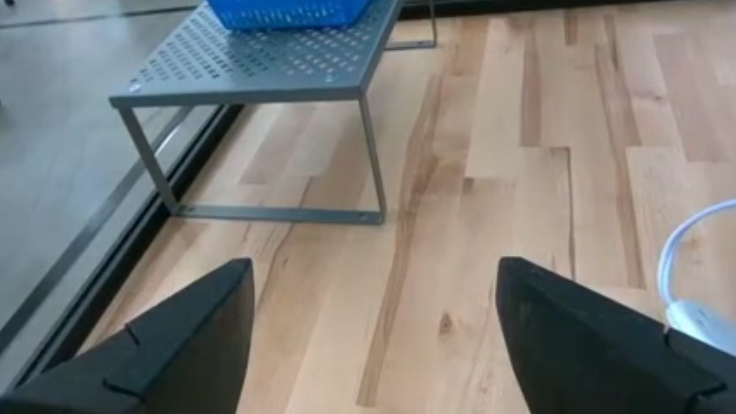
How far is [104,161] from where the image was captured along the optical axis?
87.22 inches

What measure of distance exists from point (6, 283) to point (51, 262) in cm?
15.6

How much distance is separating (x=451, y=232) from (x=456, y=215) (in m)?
0.020

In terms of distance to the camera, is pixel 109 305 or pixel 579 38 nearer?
pixel 109 305

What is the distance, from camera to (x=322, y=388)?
0.371m

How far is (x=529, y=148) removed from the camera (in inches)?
20.16

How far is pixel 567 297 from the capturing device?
0.090 meters

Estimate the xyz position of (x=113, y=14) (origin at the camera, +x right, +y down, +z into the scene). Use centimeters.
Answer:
(-163.8, -123.7, 343.4)

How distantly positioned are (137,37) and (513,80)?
119.51 inches

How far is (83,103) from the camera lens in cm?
263.3

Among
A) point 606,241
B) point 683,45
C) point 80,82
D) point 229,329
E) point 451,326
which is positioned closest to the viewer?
point 229,329

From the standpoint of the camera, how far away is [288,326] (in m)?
0.412

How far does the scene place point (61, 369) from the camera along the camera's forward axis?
0.062 meters

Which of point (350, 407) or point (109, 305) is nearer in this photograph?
point (350, 407)

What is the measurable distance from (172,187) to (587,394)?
508 millimetres

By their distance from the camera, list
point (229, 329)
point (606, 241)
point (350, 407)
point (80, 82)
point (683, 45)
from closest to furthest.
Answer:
point (229, 329), point (350, 407), point (606, 241), point (683, 45), point (80, 82)

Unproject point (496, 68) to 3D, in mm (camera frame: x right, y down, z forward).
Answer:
(140, -153, 620)

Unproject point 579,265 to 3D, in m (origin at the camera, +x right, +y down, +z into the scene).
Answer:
(0.149, 0.041, 0.410)

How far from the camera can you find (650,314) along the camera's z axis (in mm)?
372

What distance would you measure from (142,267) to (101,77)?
271.7 centimetres

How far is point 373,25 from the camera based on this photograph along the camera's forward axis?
0.444 metres

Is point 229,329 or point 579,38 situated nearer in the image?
point 229,329

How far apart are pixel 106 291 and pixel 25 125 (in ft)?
8.551
